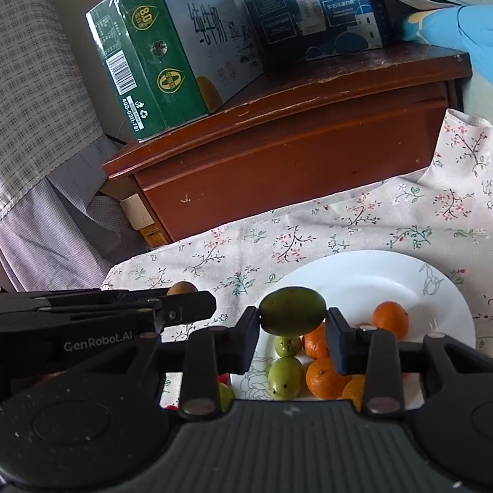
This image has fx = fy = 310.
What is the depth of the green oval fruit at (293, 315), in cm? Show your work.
Real size ≈ 2.5 cm
Edges: (290, 286), (296, 337)
Apparent size = √((296 − 290)² + (337 − 286)²) = 51 px
Distance from the camera = focal length × real size ÷ apparent size = 310 × 2.5 ÷ 51 = 15.2 cm
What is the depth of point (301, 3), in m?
0.44
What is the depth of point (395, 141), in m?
0.37
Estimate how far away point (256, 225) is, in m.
0.43
